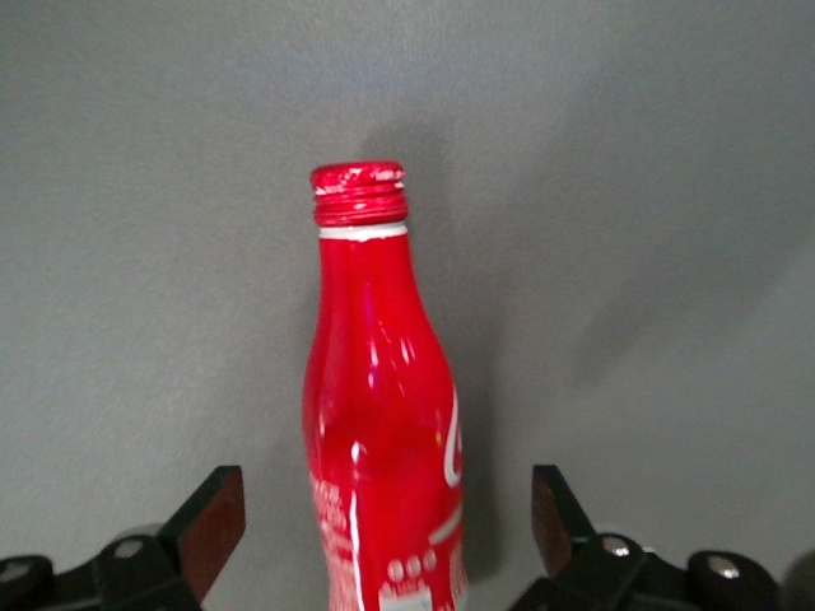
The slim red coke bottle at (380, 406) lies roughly 35 mm from the fingertips.
